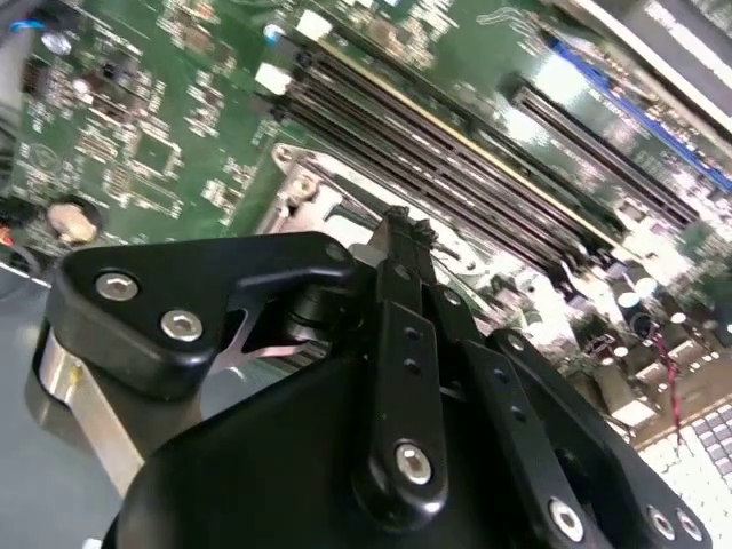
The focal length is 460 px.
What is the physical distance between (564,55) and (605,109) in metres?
0.027

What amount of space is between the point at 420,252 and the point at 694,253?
0.134 m

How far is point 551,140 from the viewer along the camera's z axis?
0.168 m

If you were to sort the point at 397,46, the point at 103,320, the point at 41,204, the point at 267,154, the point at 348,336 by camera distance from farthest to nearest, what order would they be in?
the point at 41,204
the point at 267,154
the point at 397,46
the point at 348,336
the point at 103,320

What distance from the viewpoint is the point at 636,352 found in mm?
223

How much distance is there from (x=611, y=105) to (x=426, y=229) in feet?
0.263

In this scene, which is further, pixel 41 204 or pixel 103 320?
pixel 41 204

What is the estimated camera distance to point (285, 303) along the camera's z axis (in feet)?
0.345

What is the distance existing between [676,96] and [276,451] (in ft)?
0.344

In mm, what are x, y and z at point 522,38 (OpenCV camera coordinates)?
(53, -78, 150)

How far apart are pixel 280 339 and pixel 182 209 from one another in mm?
116

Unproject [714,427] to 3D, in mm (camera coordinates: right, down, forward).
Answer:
(150, 67, 192)

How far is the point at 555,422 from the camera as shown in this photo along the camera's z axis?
98 mm

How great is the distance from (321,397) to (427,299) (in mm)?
52

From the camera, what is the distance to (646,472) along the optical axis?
0.088 m

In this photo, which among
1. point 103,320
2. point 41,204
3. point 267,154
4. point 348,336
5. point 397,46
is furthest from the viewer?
point 41,204

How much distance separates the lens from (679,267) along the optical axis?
197 mm

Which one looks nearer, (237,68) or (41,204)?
(237,68)

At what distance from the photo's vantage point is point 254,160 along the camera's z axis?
18.2 centimetres

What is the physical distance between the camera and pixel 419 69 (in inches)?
6.23

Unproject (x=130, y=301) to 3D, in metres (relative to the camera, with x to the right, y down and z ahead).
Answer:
(-0.037, 0.005, 0.071)

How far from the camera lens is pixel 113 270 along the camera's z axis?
0.075 meters

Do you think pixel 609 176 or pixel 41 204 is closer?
pixel 609 176
